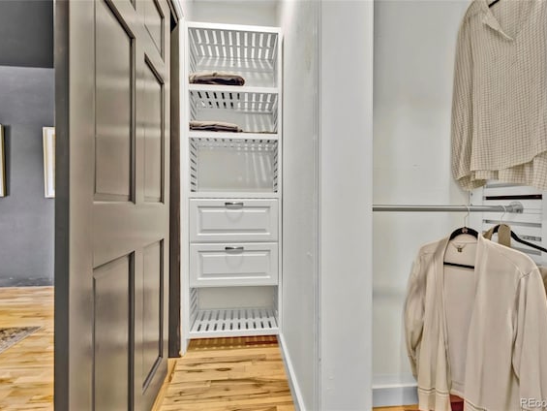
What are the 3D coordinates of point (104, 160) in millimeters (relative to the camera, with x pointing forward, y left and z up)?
(753, 452, 120)

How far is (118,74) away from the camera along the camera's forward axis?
84 cm

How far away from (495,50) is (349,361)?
1.28 metres

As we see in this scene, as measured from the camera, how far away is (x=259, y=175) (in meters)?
2.09

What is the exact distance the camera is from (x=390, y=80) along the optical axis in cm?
126

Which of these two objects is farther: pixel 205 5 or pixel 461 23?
pixel 205 5

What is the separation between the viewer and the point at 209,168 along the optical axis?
2.06 metres

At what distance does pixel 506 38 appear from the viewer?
41.4 inches

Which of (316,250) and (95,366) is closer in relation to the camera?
(95,366)

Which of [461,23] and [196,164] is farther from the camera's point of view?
[196,164]

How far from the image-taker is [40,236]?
3.22m

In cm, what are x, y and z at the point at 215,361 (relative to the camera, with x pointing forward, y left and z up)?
(166, 34, -91)

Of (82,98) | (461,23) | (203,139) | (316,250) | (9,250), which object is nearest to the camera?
(82,98)

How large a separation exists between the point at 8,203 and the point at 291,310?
3611 millimetres

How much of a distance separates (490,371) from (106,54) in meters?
1.60

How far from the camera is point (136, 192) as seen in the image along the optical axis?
3.22 feet

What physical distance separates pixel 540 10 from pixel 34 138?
432 cm

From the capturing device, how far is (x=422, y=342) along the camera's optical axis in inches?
45.9

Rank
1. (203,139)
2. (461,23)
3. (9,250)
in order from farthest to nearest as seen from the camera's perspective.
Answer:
(9,250), (203,139), (461,23)

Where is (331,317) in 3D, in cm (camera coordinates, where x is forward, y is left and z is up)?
(91, -19, -36)

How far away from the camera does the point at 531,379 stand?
0.92m

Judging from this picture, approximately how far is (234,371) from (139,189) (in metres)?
1.13

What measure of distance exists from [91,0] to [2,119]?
3.70m
